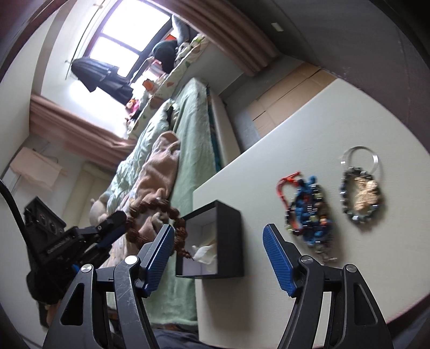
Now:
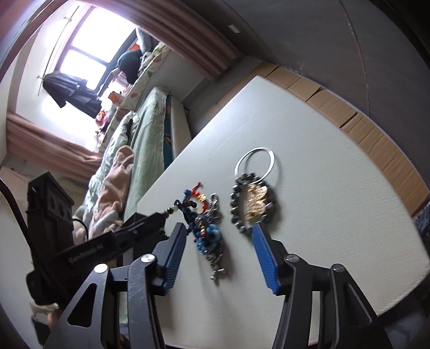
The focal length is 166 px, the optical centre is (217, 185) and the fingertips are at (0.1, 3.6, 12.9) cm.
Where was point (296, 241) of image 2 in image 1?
[407, 230]
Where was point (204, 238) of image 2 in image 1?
[323, 227]
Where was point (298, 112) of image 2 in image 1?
[391, 118]
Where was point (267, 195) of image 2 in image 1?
[376, 188]
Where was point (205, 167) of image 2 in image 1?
[301, 157]
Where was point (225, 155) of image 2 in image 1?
[323, 147]
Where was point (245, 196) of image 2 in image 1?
[353, 188]
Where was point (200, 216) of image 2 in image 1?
[308, 204]
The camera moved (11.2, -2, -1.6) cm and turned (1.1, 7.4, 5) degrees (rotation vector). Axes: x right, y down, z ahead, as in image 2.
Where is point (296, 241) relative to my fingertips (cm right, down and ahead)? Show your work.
Same point in image 1: (407, 230)
Lens distortion: too large to triangulate
Estimated depth: about 12.7 cm
Right of the camera: about 6.9 cm
Down from the camera: about 4.9 cm
Offset = (right, down, depth) - fingertips = (6.9, 4.9, 12.7) - (0.1, 3.6, 12.9) = (6.8, 1.3, -0.2) cm
If I closed now, would that point be between the fingertips? no
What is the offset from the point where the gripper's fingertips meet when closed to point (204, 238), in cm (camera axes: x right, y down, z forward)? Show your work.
Same point in image 1: (323, 227)
Lens distortion: too large to triangulate
Estimated depth: about 18.4 cm
Right of the camera: about -1.5 cm
Down from the camera: about 6.2 cm
Offset = (right, down, depth) - fingertips = (-1.5, 6.2, 18.4) - (0.1, 3.6, 12.9) = (-1.6, 2.6, 5.5) cm
If I closed now, would that point be between the fingertips? no
